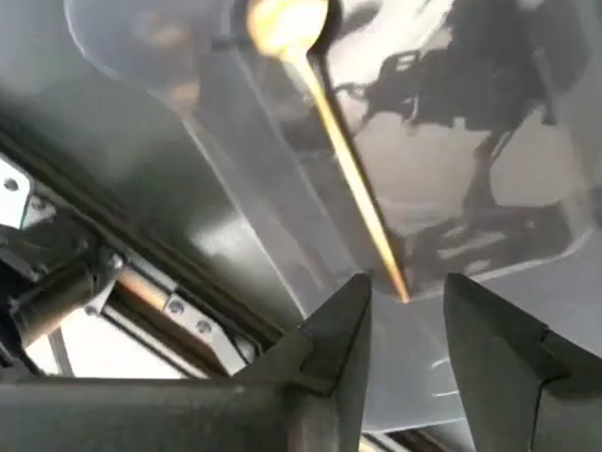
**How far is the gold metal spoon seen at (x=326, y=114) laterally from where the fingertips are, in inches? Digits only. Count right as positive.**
-1.1

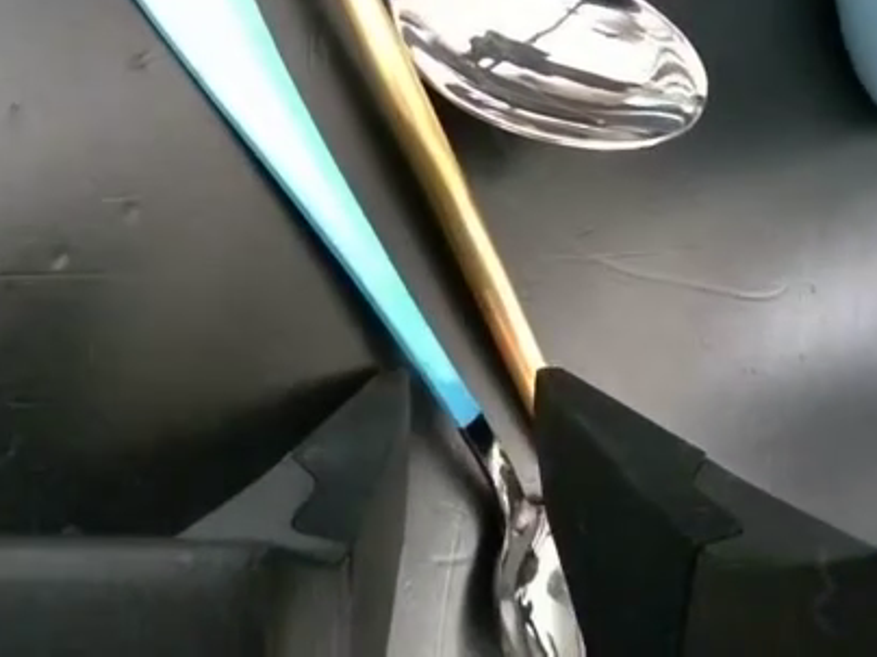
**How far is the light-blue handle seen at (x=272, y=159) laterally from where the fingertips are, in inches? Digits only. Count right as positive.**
-1.1

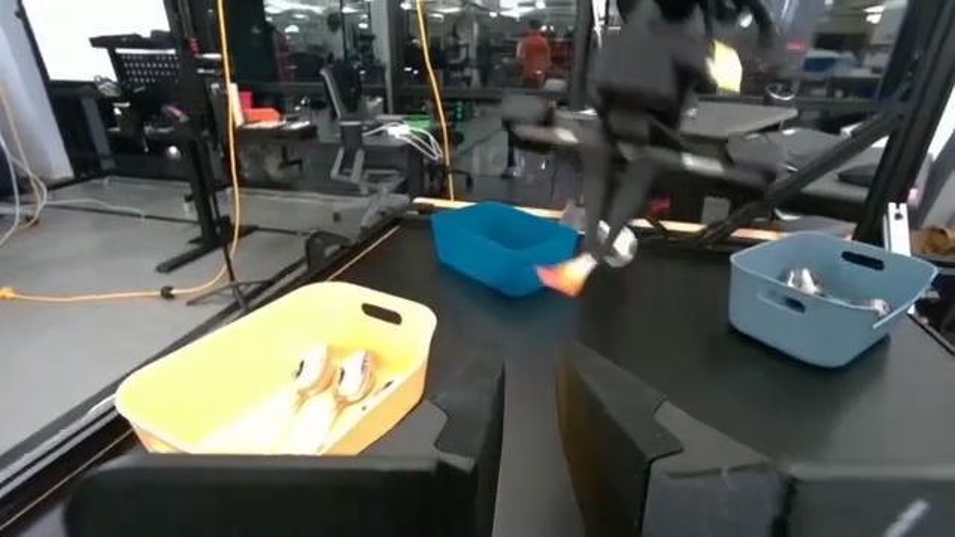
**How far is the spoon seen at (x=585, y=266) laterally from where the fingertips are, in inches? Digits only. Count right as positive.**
2.3

